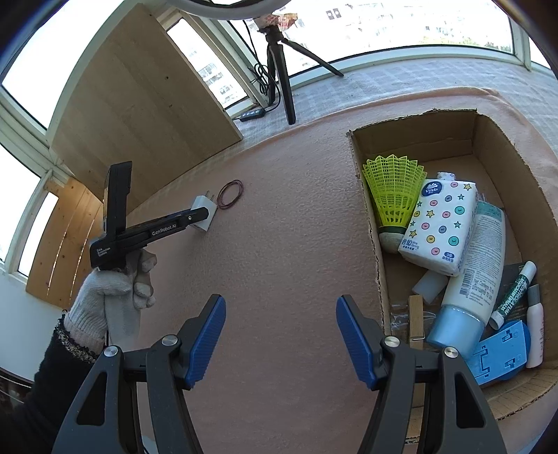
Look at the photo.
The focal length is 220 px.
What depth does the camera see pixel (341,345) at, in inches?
6.8 in.
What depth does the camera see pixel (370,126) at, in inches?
6.9 in.
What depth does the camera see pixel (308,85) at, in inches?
15.7 in.
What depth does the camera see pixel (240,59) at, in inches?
13.0 in.
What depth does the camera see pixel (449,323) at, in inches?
4.2 in.
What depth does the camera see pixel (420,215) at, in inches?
5.8 in.
